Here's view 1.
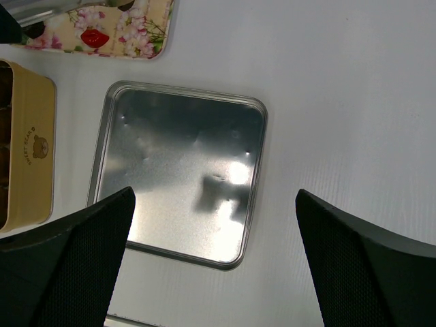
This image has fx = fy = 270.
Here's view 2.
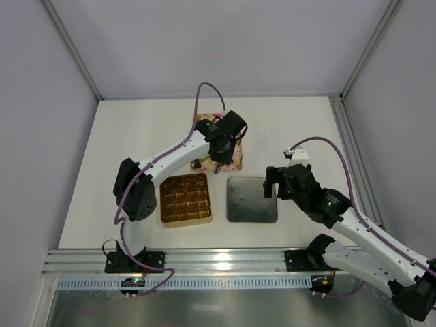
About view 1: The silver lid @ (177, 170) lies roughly 0.157 metres from the fingertips.
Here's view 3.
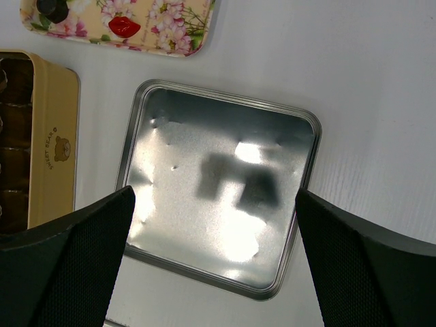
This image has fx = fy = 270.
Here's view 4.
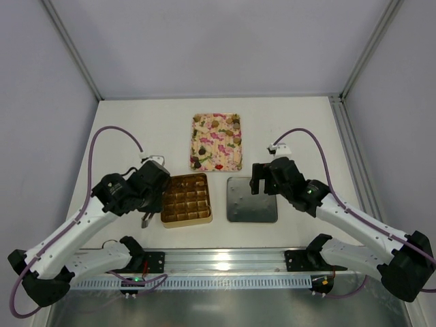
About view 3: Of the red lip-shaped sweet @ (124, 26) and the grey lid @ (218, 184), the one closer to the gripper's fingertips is the grey lid.
